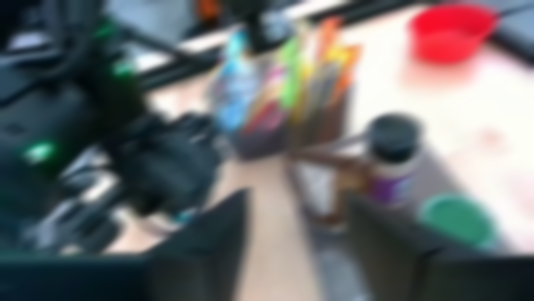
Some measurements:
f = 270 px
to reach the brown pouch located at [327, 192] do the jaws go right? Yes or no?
Yes
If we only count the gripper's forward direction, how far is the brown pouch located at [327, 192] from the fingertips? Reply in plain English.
Around 12 cm forward.
